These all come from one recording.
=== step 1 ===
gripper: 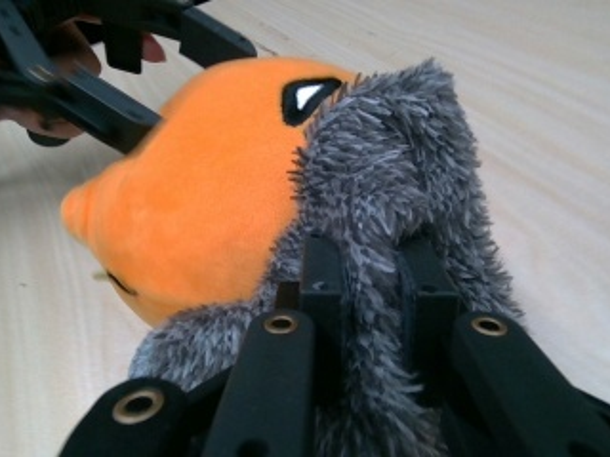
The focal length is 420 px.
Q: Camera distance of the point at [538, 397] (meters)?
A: 0.051
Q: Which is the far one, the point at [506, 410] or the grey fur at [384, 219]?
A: grey fur at [384, 219]
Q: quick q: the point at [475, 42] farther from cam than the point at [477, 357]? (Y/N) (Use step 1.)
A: Y
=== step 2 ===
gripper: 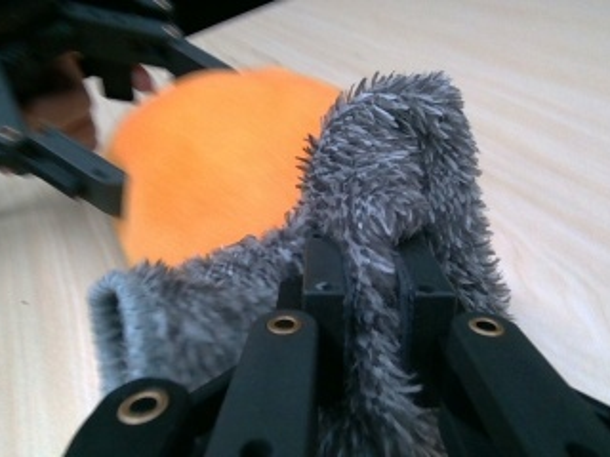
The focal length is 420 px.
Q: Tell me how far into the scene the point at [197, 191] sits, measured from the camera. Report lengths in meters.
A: 0.138
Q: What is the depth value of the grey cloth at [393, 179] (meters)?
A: 0.092
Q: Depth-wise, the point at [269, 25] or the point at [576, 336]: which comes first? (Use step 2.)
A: point at [576, 336]
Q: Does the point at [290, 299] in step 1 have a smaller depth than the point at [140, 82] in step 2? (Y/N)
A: Y
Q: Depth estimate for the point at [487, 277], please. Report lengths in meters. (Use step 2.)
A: 0.098
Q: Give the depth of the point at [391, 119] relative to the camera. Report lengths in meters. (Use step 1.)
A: 0.097
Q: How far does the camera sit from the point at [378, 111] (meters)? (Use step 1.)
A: 0.096
